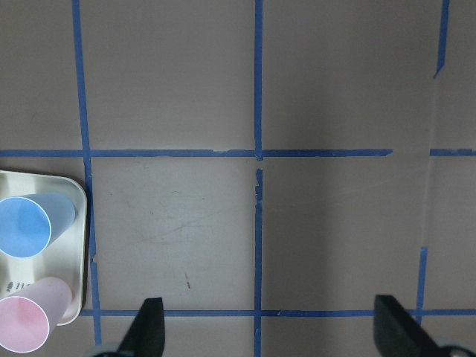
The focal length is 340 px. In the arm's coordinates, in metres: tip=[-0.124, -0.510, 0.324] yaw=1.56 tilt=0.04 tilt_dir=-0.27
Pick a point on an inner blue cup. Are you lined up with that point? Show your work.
Inner blue cup: pixel (29, 224)
Spot straight below the gripper: (251, 186)
Error right in the picture ≈ -0.301 m
Error up in the picture ≈ -0.043 m
Picture right, in the arm's axes = (cos(yaw), sin(yaw)) = (cos(1.56), sin(1.56)) = (0.011, 1.000)
Picture up, in the arm's axes = (-sin(yaw), cos(yaw)) = (-1.000, 0.011)
Move = error right × picture right + error up × picture up = -0.301 × (0.011, 1.000) + (-0.043) × (-1.000, 0.011) = (0.040, -0.301) m
Target = tip + move = (-0.124, -0.510) + (0.040, -0.301) = (-0.084, -0.811) m
Length of the move = √(0.040² + (-0.301)²) = 0.304 m
Lined up (within 0.02 m)? 0.304 ≥ 0.02, so no
